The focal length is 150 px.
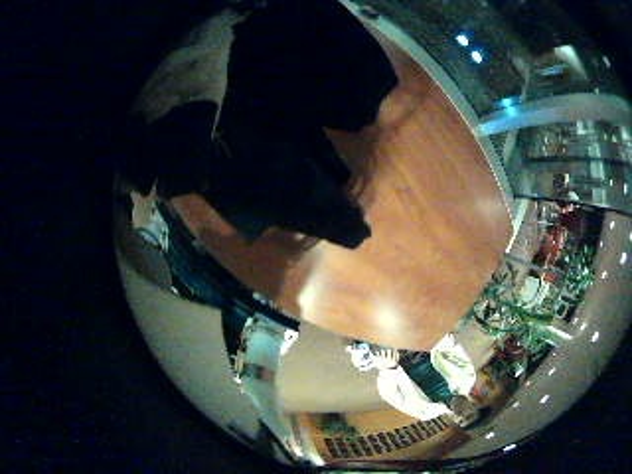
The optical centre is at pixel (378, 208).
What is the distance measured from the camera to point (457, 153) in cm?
32.5

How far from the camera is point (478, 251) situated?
40.4 cm

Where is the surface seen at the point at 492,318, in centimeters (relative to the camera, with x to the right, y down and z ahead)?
(84.6, 82.3, 75.2)

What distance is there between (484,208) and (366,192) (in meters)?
0.363

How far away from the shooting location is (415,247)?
314mm

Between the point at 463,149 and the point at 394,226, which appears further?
the point at 463,149

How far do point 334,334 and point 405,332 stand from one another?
1.109 metres

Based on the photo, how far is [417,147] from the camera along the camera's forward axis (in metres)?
0.286

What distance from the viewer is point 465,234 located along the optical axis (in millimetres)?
366

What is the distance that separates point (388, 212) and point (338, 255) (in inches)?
4.85

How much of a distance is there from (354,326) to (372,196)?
0.308 meters

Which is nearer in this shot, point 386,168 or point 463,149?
point 386,168

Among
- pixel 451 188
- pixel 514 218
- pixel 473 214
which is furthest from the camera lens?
pixel 514 218

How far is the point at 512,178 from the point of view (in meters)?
0.944

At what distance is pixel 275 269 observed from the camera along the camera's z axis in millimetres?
223

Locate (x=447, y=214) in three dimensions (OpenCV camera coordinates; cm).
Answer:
(16.2, 1.3, 33.4)

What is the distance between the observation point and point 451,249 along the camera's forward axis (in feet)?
1.164

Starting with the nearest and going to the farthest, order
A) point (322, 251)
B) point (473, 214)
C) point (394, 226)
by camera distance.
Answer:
point (322, 251) < point (394, 226) < point (473, 214)

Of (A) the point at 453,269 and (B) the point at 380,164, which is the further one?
(A) the point at 453,269

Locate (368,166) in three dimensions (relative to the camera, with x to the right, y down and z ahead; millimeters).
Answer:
(-20, -74, 258)

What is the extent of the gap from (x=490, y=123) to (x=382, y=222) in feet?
2.479

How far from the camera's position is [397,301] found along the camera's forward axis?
0.321 meters

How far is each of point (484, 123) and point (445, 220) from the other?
652mm
